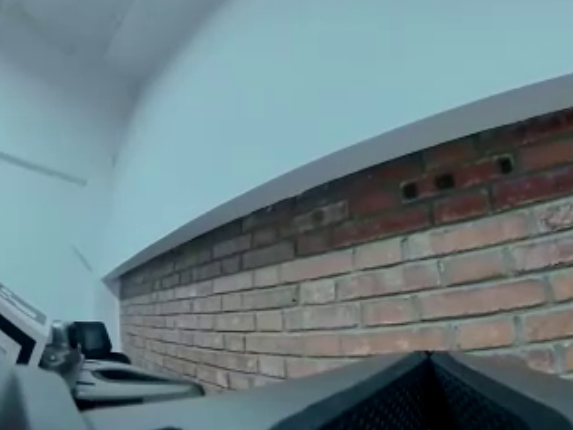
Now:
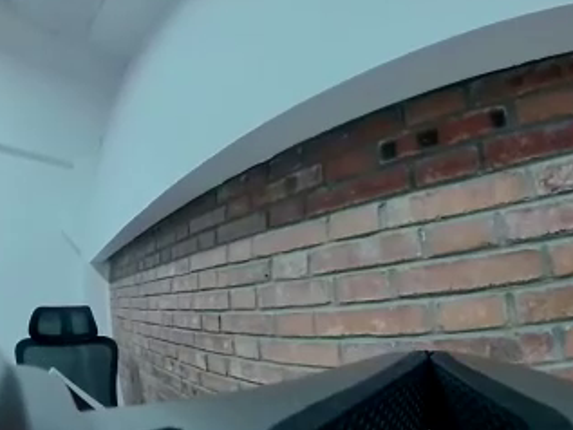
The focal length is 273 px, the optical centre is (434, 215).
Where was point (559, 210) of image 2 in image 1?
[558, 245]
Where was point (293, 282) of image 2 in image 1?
[321, 307]
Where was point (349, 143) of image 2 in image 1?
[373, 183]
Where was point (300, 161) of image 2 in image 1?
[327, 197]
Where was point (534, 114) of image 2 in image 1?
[536, 162]
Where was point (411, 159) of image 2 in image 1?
[429, 200]
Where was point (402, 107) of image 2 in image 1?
[421, 152]
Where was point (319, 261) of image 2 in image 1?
[345, 288]
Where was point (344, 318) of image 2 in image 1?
[370, 340]
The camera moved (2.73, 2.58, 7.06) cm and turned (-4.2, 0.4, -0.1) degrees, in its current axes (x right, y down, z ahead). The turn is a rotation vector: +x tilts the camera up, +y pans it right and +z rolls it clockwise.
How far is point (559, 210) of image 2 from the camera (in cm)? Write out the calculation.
In image 1: (558, 245)
Lens distortion: too large to triangulate
Depth by eye ≈ 36.6 cm
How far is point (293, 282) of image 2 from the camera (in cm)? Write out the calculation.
In image 1: (321, 307)
Lens distortion: too large to triangulate
Depth by eye ≈ 50.7 cm
